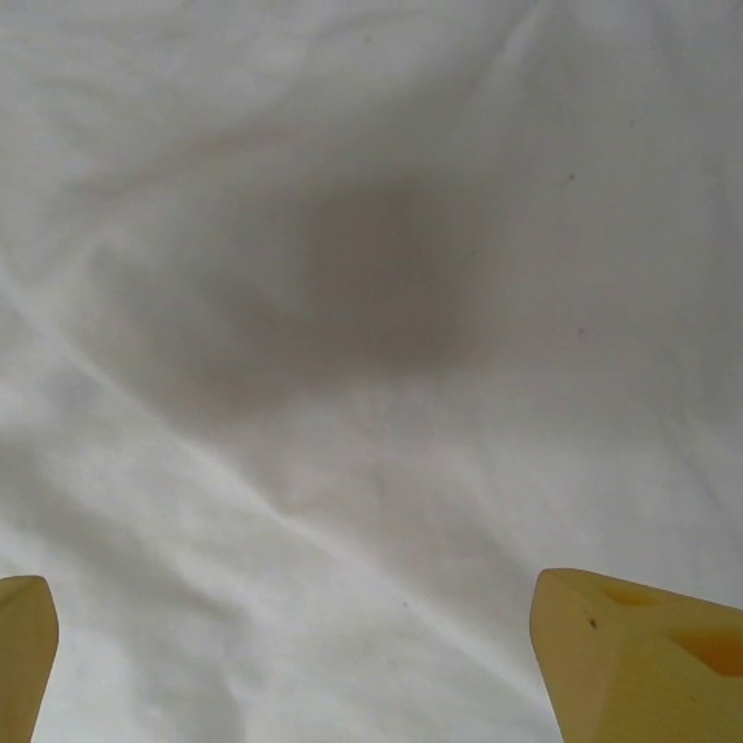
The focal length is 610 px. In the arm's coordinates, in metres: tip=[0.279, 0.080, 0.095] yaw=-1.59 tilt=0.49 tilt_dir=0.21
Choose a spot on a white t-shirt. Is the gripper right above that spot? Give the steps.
White t-shirt: at (361, 293)
Going straight down, the gripper lands at: (324, 503)
Offset right in the picture ≈ 0.012 m
Offset up in the picture ≈ 0.061 m
Picture right, in the arm's axes = (cos(yaw), sin(yaw)) = (cos(-1.59), sin(-1.59)) = (-0.019, -1.000)
Picture up, in the arm's axes = (-sin(yaw), cos(yaw)) = (1.000, -0.019)
Move = offset right · picture right + offset up · picture up = 0.012 · (-0.019, -1.000) + 0.061 · (1.000, -0.019) = (0.061, -0.013) m
New position = tip + move = (0.279, 0.080) + (0.061, -0.013) = (0.340, 0.067) m
Distance to move = √(0.061² + (-0.013)²) = 0.062 m
Lined up (within 0.02 m)? 0.062 ≥ 0.02, so no
